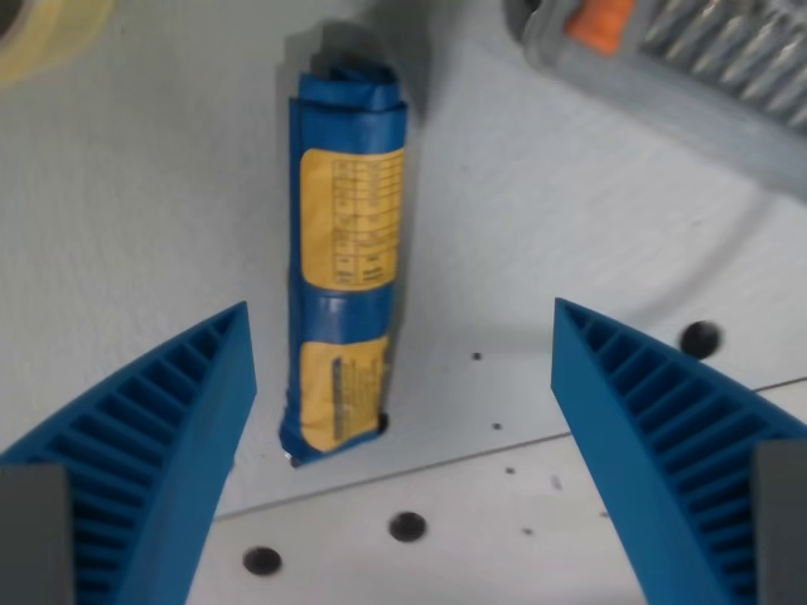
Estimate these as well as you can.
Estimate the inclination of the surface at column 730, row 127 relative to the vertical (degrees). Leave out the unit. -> 87
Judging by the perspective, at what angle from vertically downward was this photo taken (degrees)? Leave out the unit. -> 27
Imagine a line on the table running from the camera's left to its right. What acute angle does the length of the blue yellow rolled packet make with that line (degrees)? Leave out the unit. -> 84
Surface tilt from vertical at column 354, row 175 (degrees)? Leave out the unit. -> 86
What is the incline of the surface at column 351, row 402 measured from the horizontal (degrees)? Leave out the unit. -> 20
